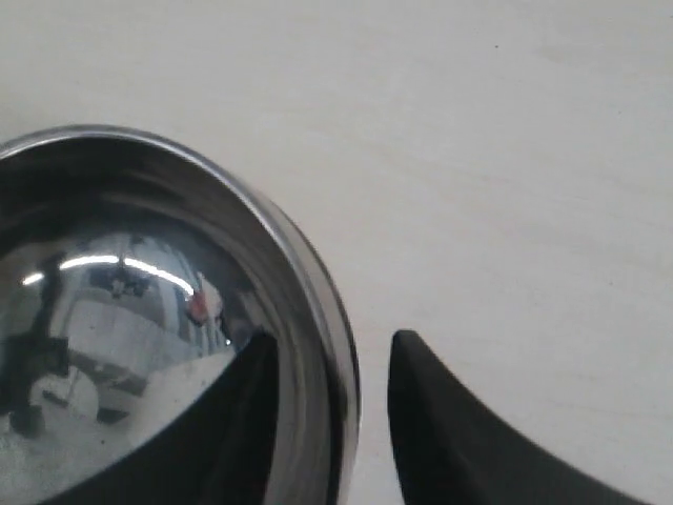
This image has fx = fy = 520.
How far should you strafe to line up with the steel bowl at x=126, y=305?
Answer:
left 2.4 inches
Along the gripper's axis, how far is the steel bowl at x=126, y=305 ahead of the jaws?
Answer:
approximately 1.3 inches
